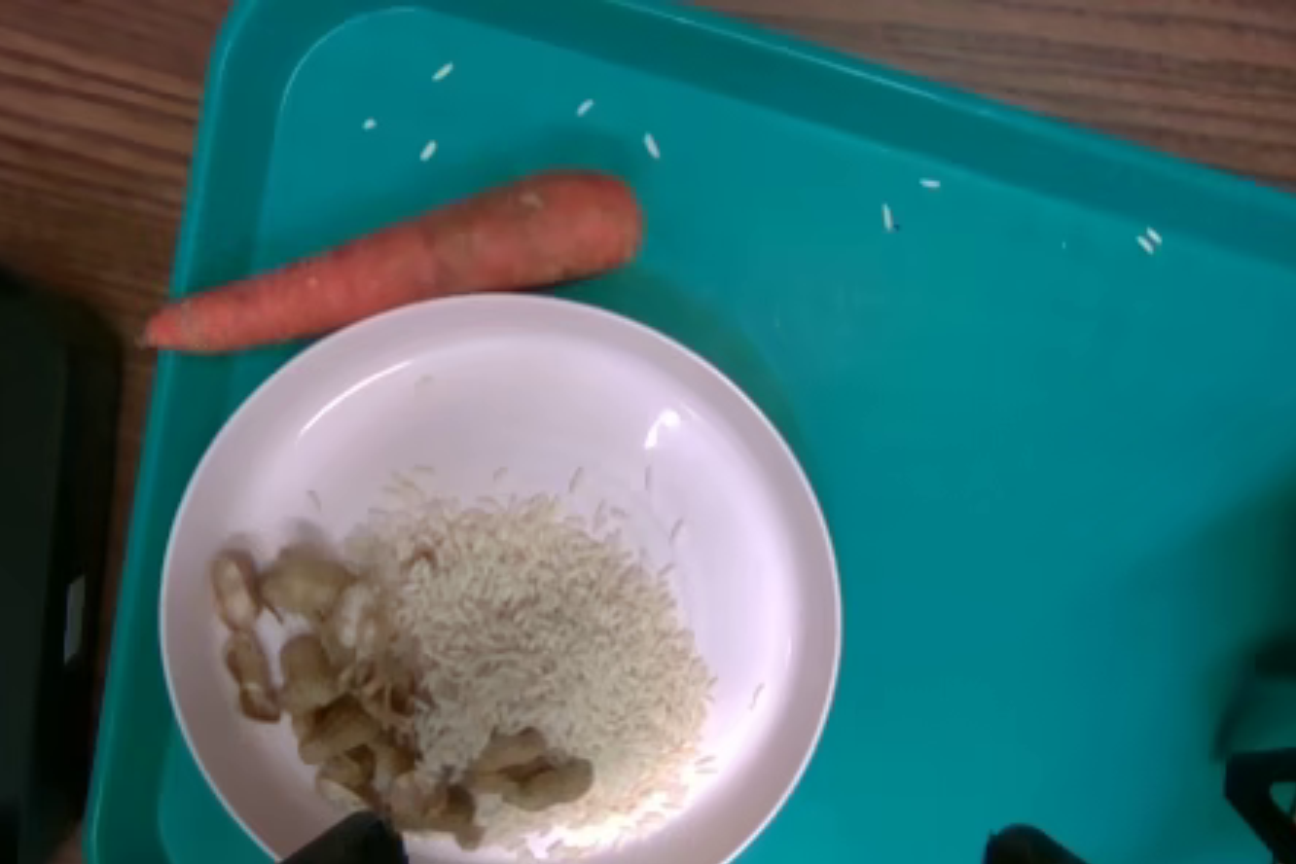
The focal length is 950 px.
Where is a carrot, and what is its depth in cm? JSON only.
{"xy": [541, 232], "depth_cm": 23.7}
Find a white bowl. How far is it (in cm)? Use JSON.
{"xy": [471, 389], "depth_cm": 26.1}
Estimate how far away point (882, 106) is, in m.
0.258
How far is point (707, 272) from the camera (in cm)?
26.9
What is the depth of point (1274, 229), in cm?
27.5
